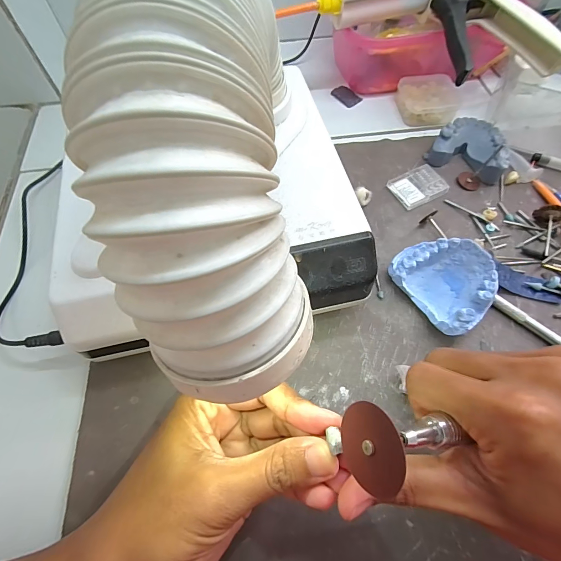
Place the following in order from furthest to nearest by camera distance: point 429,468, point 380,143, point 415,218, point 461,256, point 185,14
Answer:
point 380,143
point 415,218
point 461,256
point 429,468
point 185,14

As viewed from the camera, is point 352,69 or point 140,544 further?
point 352,69

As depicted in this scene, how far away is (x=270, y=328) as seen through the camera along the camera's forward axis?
109 mm

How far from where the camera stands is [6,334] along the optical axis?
0.837 feet

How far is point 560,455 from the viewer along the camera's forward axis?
116mm

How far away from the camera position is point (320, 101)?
0.366 m

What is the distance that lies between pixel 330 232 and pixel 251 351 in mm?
117

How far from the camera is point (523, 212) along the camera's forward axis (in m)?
0.290

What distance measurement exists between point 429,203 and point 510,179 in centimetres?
8.0

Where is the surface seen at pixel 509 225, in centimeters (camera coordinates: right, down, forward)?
(19.8, -4.7, 28.5)

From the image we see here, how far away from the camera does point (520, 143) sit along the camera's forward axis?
32.8cm

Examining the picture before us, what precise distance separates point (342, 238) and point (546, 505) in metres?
0.146

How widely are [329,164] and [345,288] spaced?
0.092m

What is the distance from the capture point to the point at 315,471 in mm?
142

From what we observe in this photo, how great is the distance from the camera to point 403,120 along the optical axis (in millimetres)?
352

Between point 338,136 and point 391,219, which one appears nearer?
point 391,219

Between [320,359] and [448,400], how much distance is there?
104mm

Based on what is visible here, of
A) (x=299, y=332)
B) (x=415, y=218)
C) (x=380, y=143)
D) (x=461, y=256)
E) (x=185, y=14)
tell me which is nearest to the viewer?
(x=185, y=14)

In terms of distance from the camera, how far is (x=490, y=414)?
126 millimetres

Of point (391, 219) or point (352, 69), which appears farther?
point (352, 69)

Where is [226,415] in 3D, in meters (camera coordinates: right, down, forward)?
(-0.028, 0.070, 0.173)

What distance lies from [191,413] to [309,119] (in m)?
0.218

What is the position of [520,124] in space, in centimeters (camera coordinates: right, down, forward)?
(24.8, -16.1, 34.2)
